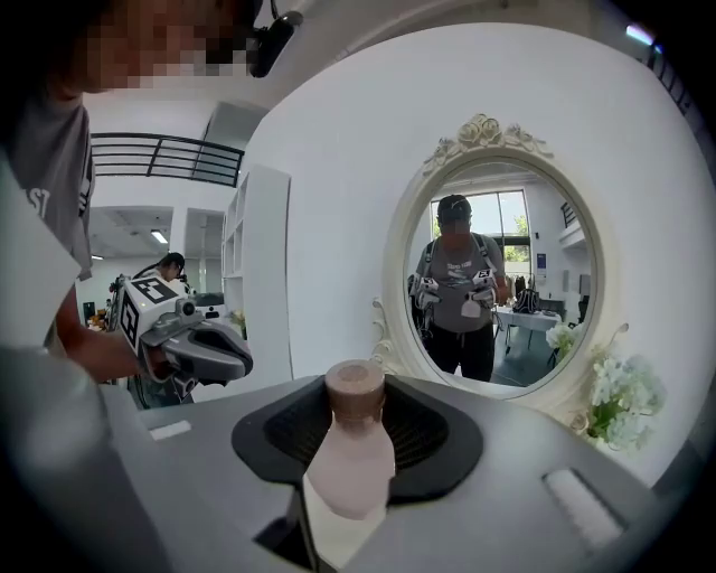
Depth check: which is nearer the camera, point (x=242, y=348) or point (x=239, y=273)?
point (x=242, y=348)
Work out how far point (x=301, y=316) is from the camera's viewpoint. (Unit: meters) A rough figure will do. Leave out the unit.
0.86
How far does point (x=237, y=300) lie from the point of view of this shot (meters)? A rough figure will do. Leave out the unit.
1.27
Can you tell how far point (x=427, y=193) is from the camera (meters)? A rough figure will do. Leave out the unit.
0.38
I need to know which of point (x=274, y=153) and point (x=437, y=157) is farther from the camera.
point (x=274, y=153)
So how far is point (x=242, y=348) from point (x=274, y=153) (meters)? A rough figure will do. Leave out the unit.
1.75
